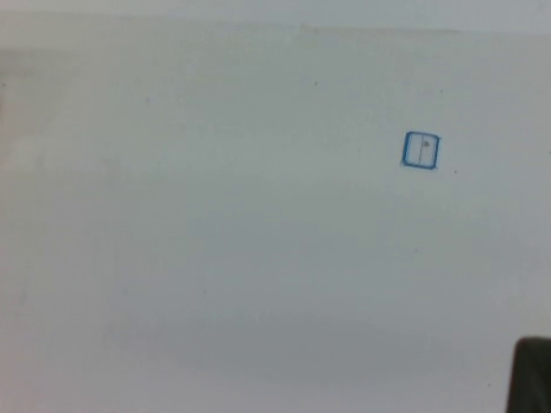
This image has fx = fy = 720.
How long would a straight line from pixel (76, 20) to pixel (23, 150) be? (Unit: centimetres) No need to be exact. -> About 16 cm apart.
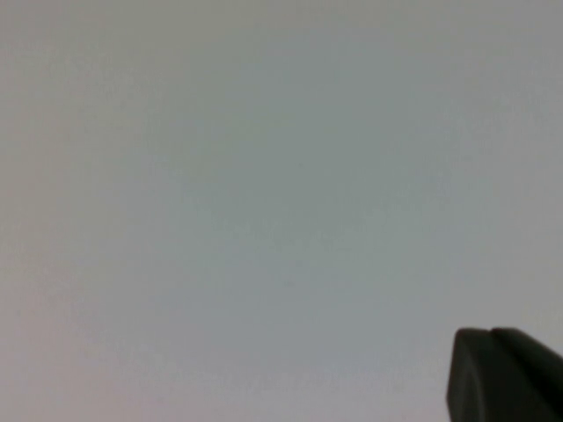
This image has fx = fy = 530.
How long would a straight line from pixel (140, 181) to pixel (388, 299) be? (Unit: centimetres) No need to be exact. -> About 16 cm apart.
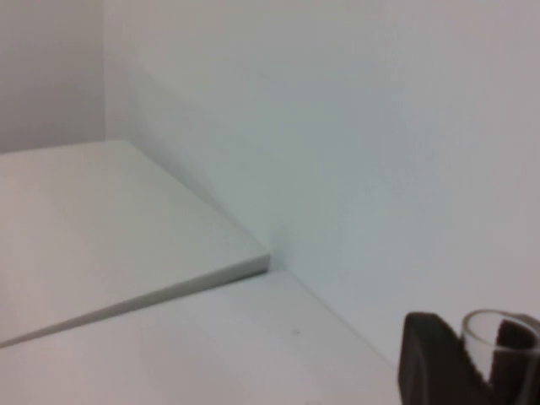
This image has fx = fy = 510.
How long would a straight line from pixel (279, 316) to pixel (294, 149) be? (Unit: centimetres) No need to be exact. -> About 17 cm apart.
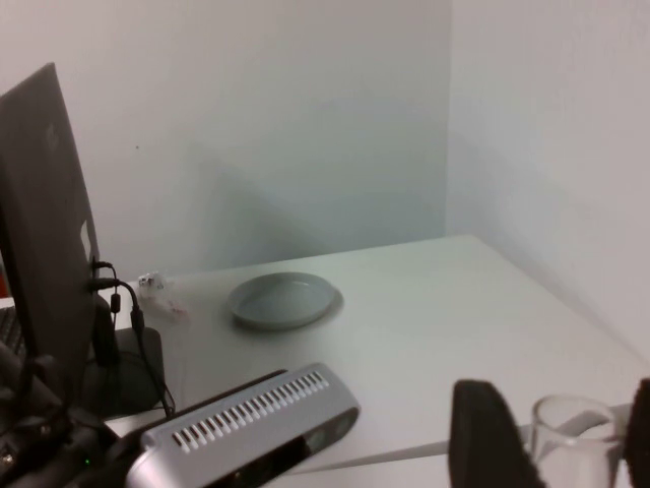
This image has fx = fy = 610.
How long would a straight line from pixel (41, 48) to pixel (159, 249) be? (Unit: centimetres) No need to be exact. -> About 42 cm apart.
